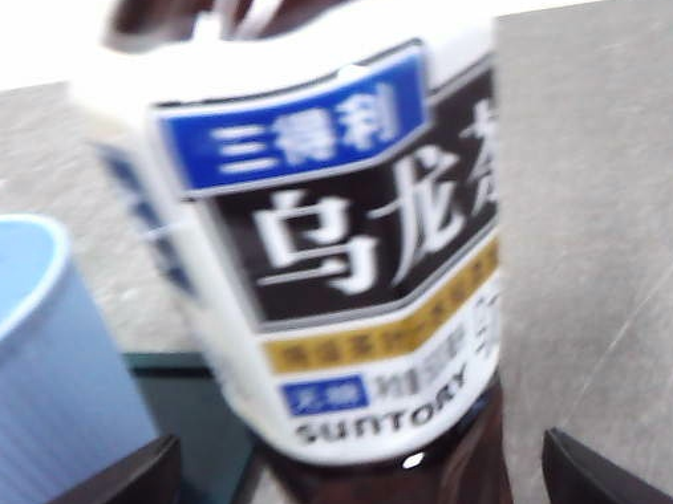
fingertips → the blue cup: 9.1cm
